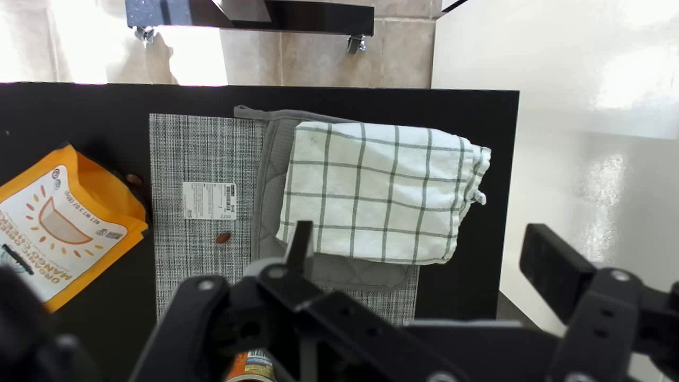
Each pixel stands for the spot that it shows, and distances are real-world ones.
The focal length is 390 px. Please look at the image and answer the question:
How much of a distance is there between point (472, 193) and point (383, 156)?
123 mm

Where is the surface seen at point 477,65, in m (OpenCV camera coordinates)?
(0.320, -0.300, 0.921)

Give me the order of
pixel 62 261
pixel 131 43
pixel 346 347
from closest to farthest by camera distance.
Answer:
pixel 346 347
pixel 62 261
pixel 131 43

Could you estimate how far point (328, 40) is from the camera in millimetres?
1244

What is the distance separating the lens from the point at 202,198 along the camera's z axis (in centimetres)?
46.1

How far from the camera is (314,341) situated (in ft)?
0.309

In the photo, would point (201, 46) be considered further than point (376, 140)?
Yes

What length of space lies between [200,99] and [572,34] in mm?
550

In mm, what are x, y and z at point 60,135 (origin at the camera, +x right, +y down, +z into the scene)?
(-316, -64, 438)

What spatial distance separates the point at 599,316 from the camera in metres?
0.090

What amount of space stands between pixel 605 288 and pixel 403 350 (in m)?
0.069

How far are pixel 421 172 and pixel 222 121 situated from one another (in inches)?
9.30

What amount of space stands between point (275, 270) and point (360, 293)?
1.347 ft

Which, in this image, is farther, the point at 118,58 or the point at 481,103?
the point at 118,58

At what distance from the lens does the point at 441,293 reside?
0.523 m

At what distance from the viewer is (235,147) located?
45.3 cm

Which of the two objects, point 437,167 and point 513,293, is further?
point 513,293

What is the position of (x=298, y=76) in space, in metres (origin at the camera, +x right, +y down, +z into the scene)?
(-0.140, -0.376, 1.261)

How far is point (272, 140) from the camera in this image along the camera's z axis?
0.446 m

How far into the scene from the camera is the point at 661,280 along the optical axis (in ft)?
1.423

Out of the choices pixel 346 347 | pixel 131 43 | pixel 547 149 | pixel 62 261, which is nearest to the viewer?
pixel 346 347

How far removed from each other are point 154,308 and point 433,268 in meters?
0.357

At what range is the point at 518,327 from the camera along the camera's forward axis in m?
0.097
